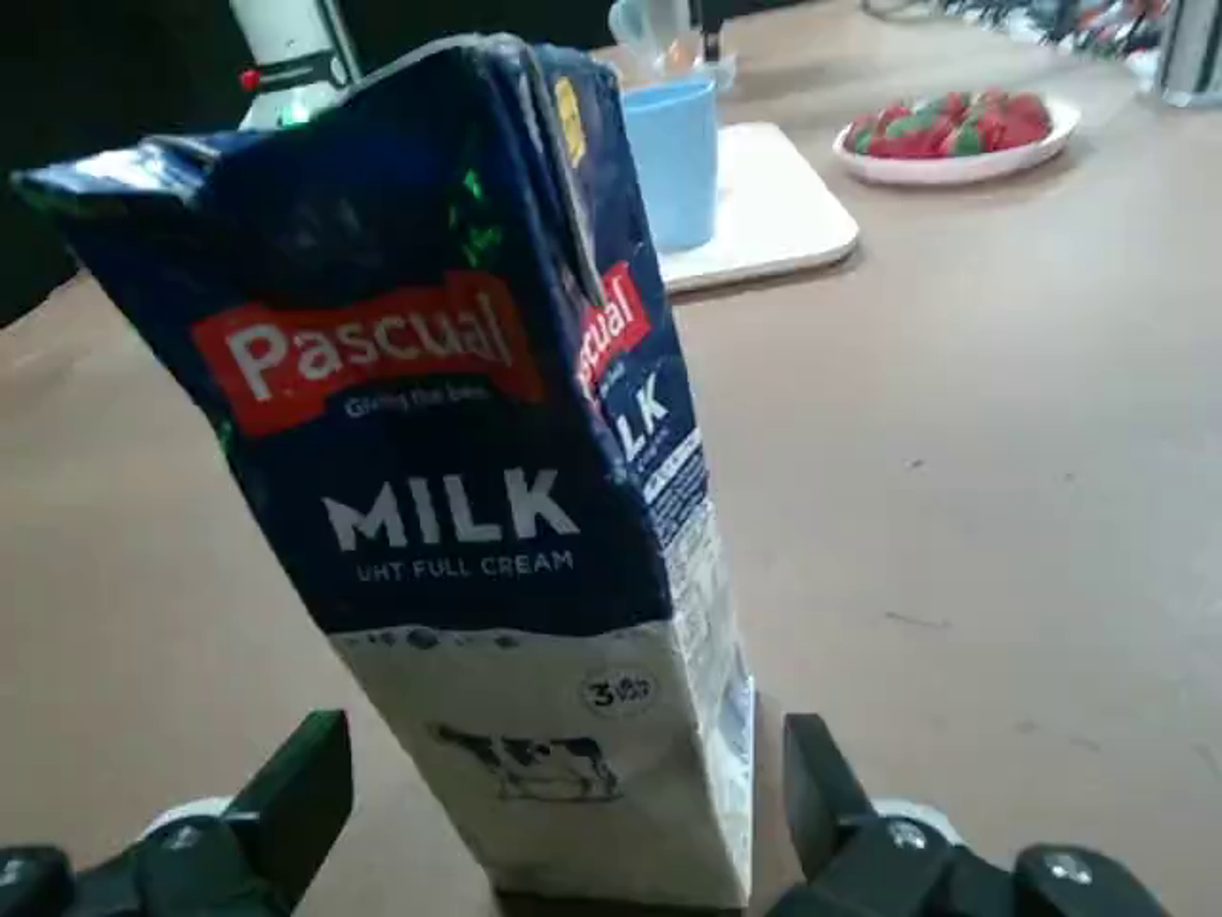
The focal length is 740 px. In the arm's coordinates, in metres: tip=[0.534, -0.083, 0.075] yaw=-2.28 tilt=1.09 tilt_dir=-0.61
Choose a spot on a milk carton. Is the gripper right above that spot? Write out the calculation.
Milk carton: at (478, 442)
Spot straight below the gripper: (572, 720)
Error right in the picture ≈ 0.001 m
Error up in the picture ≈ 0.000 m
Picture right, in the arm's axes = (cos(yaw), sin(yaw)) = (cos(-2.28), sin(-2.28)) = (-0.651, -0.759)
Picture up, in the arm's axes = (-sin(yaw), cos(yaw)) = (0.759, -0.651)
Move = error right × picture right + error up × picture up = 0.001 × (-0.651, -0.759) + 0.000 × (0.759, -0.651) = (-0.001, -0.001) m
Target = tip + move = (0.534, -0.083) + (-0.001, -0.001) = (0.533, -0.084) m
Distance to move = √((-0.001)² + (-0.001)²) = 0.001 m
Lined up (within 0.02 m)? 0.001 < 0.02, so yes
